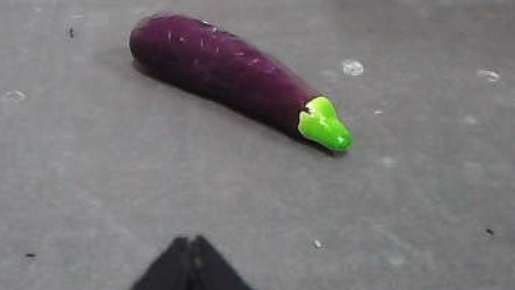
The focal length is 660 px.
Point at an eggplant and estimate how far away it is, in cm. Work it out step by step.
Pixel: (188, 52)
Edge pixels: (232, 107), (257, 50)
Apparent size = √((257 − 232)² + (107 − 50)²) = 62 px
Physical size ≈ 3.8 cm
Depth = focal length × physical size ÷ apparent size = 660 × 3.8 ÷ 62 = 40.5 cm
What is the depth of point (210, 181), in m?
0.35
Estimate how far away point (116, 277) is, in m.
0.29
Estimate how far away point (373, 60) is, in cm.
47.4
